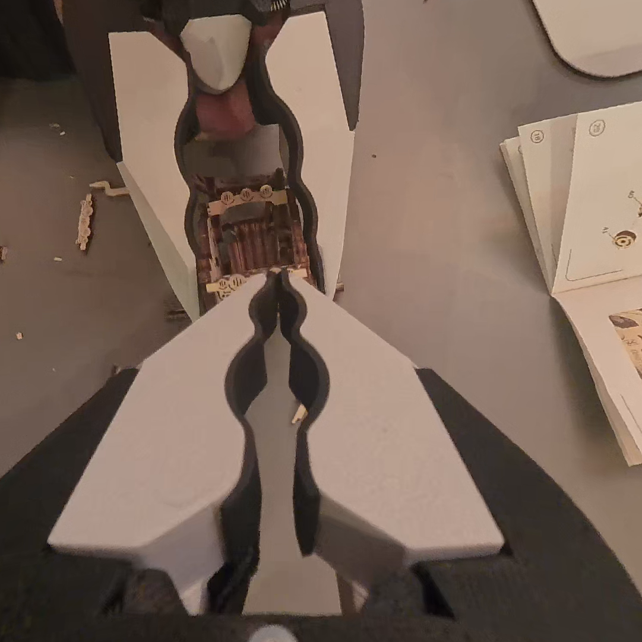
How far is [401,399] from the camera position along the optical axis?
0.295 ft

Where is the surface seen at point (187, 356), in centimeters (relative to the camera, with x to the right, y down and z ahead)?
(-2.8, 0.7, 9.6)

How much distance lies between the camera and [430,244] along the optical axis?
0.860ft

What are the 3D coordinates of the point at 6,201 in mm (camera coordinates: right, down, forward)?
(-178, -67, 254)

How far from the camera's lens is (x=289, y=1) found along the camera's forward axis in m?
0.17

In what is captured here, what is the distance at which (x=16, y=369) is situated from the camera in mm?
236

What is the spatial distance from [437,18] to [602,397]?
0.23m

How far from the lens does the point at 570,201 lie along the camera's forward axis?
23.0 cm

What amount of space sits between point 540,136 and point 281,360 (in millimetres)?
175

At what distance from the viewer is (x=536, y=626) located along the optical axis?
0.190ft

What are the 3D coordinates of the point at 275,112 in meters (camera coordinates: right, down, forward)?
(-0.018, -0.077, 0.177)

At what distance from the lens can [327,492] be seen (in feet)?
0.23

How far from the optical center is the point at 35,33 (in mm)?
233

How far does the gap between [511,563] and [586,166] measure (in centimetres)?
20.7

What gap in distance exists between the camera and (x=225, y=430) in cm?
8.0
